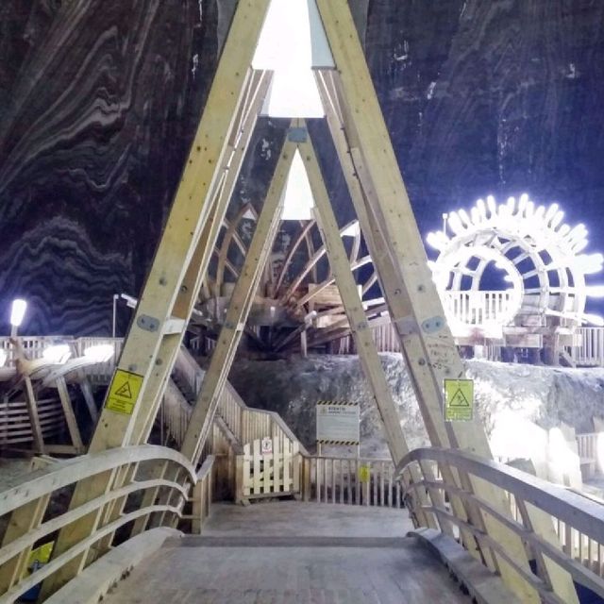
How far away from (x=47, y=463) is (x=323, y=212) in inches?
234

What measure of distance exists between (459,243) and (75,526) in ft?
48.7

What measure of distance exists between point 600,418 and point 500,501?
42.4 ft

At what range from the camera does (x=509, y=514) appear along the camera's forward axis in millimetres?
3924

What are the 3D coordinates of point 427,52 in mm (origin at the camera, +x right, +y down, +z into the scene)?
(4786, -9483, 22938)

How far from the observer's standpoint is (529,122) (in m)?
22.7

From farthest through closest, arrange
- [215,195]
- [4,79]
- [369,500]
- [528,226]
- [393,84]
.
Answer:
[393,84]
[4,79]
[528,226]
[369,500]
[215,195]

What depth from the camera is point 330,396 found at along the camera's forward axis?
17078mm

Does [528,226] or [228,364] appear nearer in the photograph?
[228,364]

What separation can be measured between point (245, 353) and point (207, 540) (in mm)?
14141

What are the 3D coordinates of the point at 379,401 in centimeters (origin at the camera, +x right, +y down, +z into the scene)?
(109, 140, 847)

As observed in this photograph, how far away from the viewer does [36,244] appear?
70.8ft

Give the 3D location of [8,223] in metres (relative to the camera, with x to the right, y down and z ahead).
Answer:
(-10.13, -2.72, 20.81)

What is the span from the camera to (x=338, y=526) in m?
11.6

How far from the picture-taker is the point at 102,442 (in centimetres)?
413

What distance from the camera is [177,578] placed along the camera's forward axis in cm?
446

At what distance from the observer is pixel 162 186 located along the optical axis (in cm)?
2369

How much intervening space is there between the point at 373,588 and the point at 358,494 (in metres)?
9.11

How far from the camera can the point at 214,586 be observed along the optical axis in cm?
427

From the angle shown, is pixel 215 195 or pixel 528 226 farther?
pixel 528 226

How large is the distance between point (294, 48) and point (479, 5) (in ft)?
63.1

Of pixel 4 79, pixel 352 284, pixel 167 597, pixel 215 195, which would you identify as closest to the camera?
pixel 167 597

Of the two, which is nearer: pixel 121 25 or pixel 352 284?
pixel 352 284
